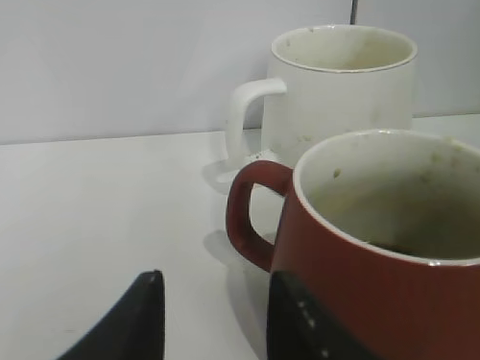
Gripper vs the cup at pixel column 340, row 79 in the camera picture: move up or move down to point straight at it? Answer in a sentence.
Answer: In the wrist camera frame, the gripper points at the cup at pixel column 340, row 79 by going up.
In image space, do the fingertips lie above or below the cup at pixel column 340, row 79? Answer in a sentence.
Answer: In the image, the fingertips are below the cup at pixel column 340, row 79.
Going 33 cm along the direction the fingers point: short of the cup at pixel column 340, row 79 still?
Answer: No.
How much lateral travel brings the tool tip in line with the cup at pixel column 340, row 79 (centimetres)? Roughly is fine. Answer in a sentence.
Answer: I need to move sideways to line up with the cup at pixel column 340, row 79, and the move is 6 cm to the right.
